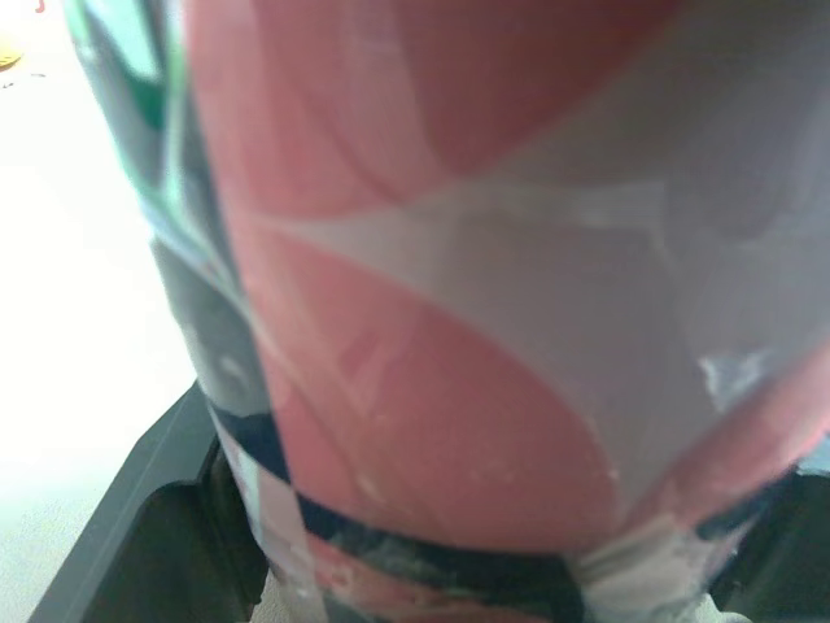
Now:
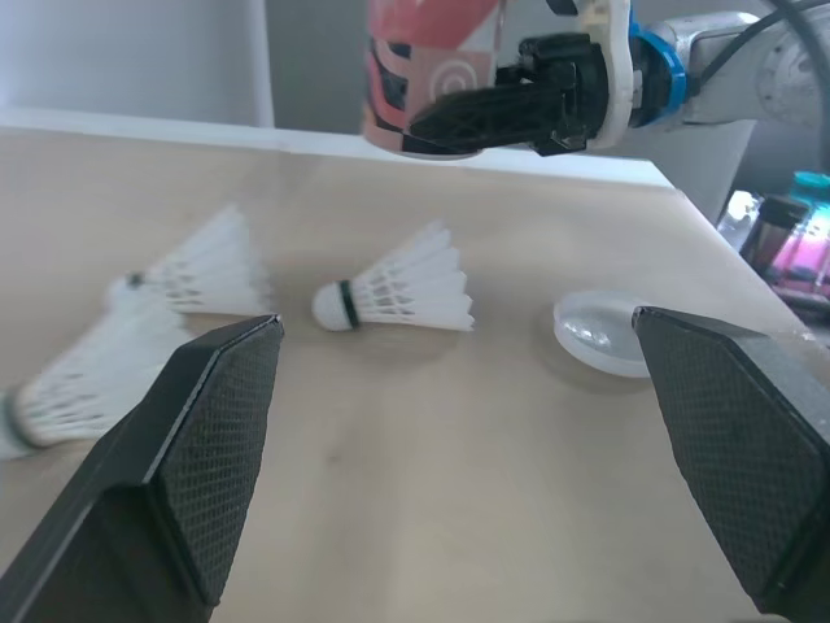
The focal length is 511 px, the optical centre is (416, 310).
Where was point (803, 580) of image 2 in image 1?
on the gripper
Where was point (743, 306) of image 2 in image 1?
out of view
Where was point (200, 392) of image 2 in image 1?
on the gripper
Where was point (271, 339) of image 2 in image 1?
on the gripper
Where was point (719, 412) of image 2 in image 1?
on the gripper
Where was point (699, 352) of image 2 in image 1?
on the gripper
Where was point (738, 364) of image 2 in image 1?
on the gripper
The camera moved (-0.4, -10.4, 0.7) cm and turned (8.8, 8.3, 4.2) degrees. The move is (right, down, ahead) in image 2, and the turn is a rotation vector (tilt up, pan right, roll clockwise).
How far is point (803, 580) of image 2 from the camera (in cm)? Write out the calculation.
In image 1: it moves with the camera, so can't triangulate
Estimated depth ≈ 6.0 cm
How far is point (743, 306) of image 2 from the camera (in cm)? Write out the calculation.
In image 1: out of view, so can't triangulate
Estimated depth ≈ 31.8 cm
